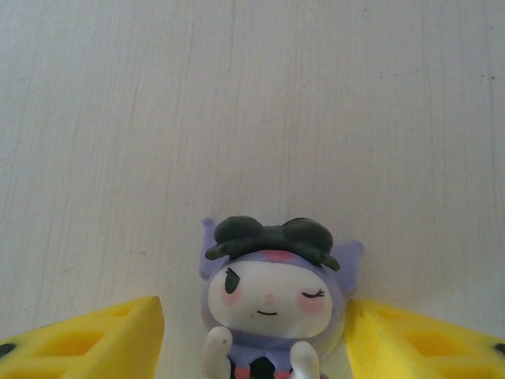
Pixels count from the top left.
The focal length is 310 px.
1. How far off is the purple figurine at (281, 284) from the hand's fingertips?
0.032 m
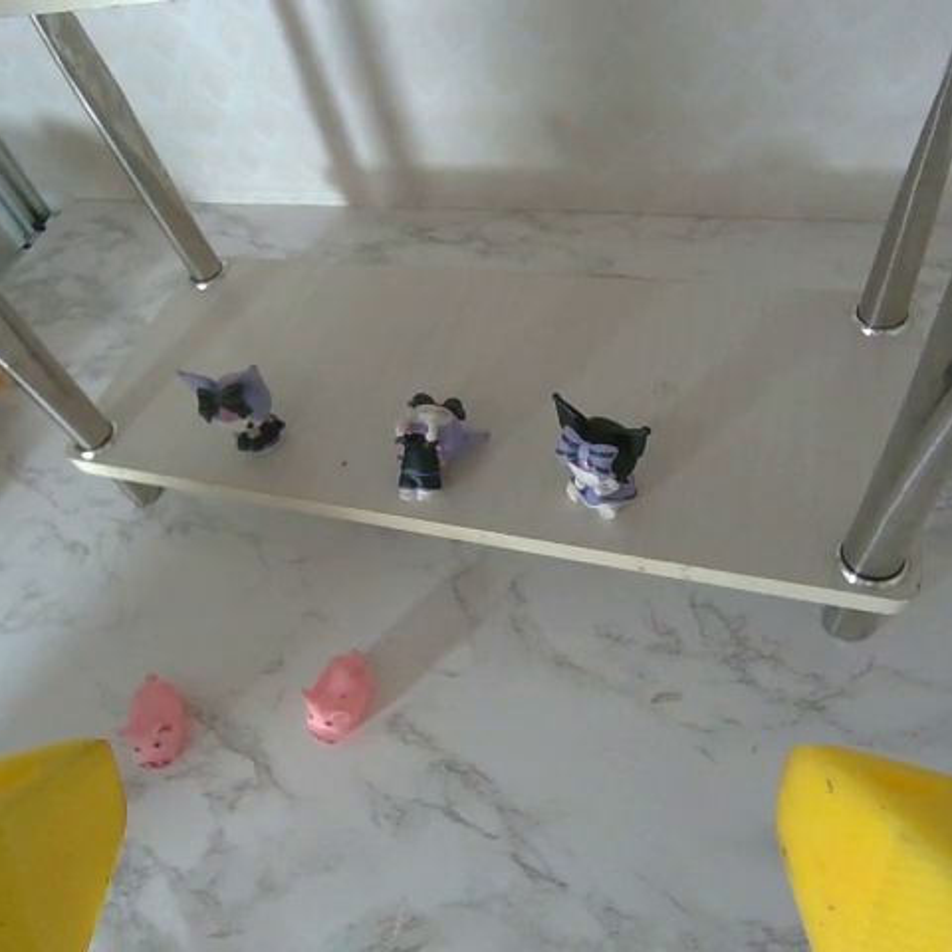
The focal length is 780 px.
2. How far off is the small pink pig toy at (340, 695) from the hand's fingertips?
0.340 m
